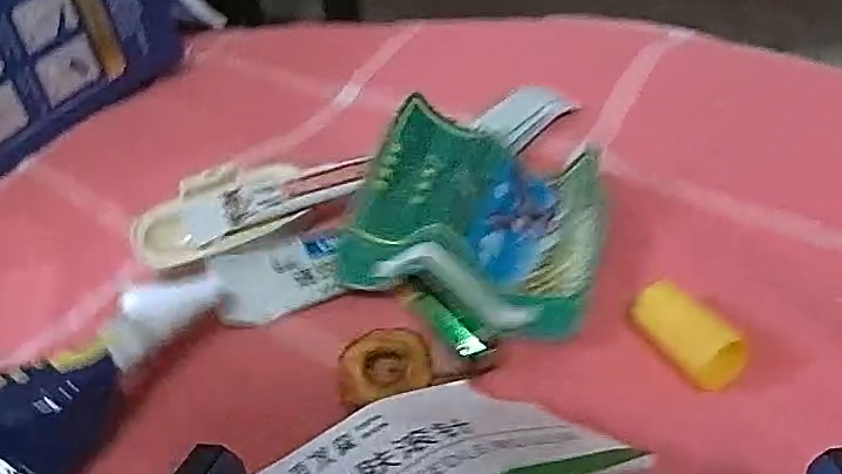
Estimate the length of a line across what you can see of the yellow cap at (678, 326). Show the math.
True size ≈ 3.2 cm
Opposite edges: (639, 293), (739, 378)
Apparent size = sqrt((739 - 639)^2 + (378 - 293)^2) = 131 px
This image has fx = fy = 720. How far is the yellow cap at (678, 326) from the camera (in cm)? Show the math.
Distance = focal length * true size / apparent size = 720 * 3.2 / 131 = 17.6 cm
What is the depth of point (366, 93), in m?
0.265
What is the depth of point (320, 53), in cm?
29.4
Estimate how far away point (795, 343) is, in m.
0.166
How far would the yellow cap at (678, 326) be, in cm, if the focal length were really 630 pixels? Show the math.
Distance = focal length * true size / apparent size = 630 * 3.2 / 131 = 15.4 cm
